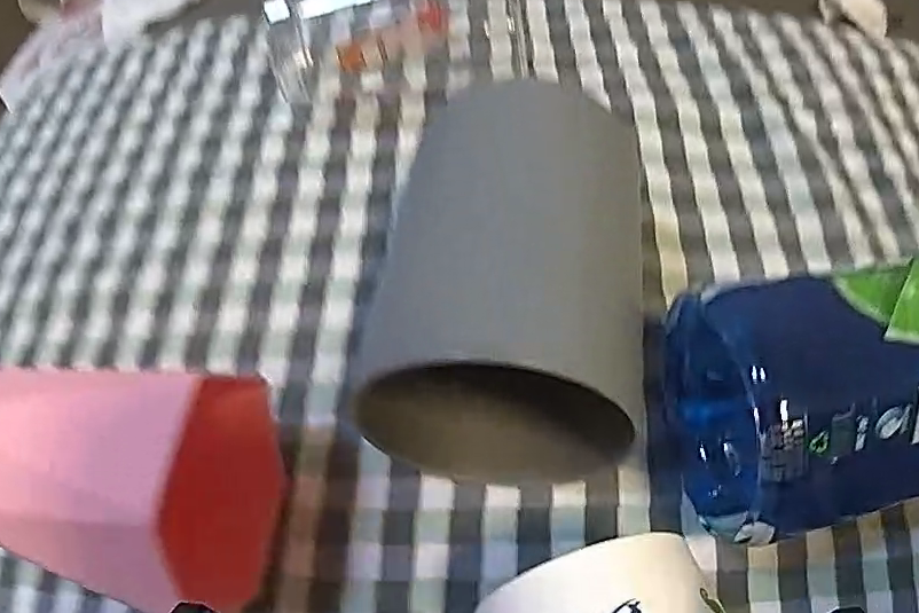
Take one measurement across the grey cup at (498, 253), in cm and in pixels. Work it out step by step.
Real span ≈ 11.2 cm
Opposite edges: (494, 483), (501, 82)
Apparent span = √((501 - 494)² + (483 - 82)²) = 401 px
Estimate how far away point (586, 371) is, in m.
0.14
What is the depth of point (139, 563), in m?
0.14
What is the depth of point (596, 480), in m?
0.20
